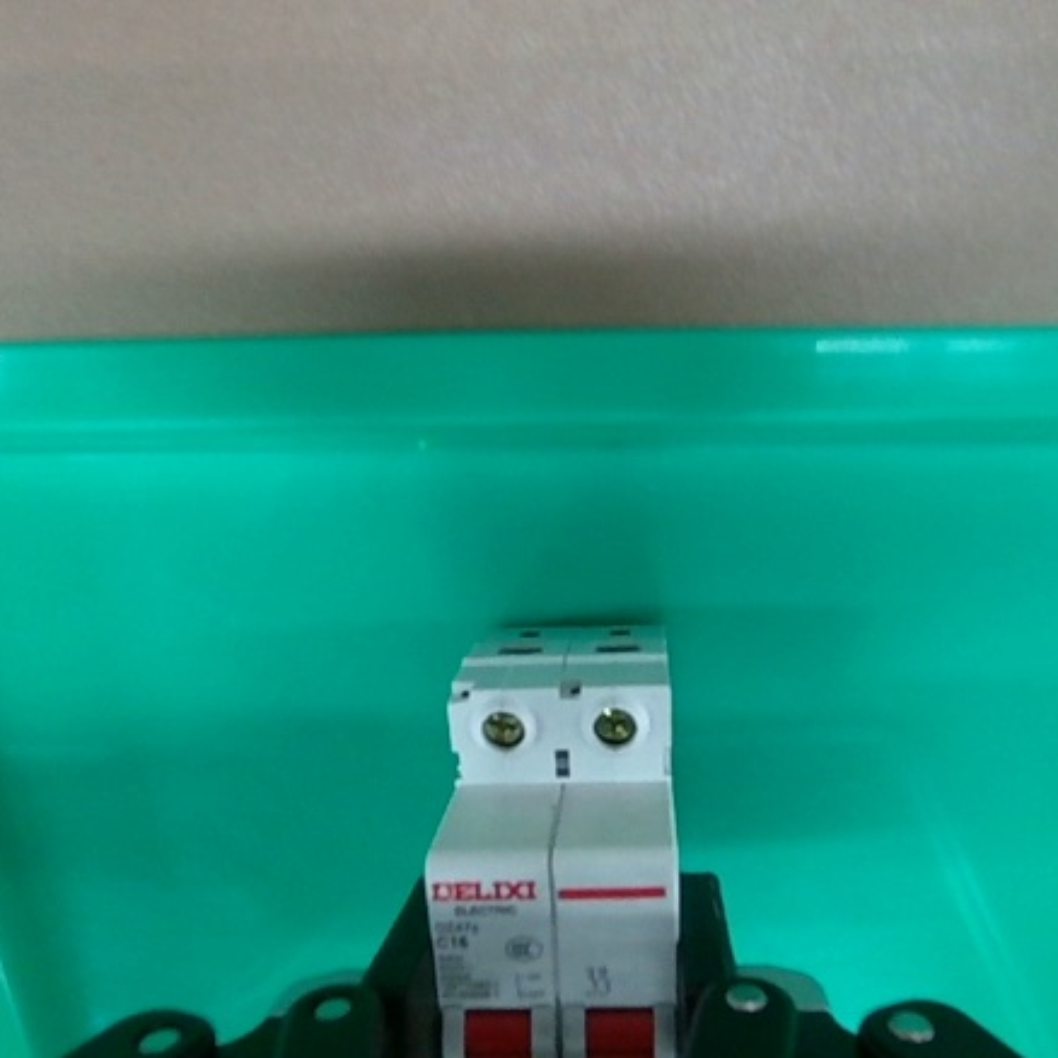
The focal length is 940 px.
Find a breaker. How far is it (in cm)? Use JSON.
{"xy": [554, 858], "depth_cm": 13.9}
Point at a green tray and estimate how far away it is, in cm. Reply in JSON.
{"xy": [1025, 605], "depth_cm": 18.5}
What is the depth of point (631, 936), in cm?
14.0
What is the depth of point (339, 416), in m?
0.16
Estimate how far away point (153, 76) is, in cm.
15.6
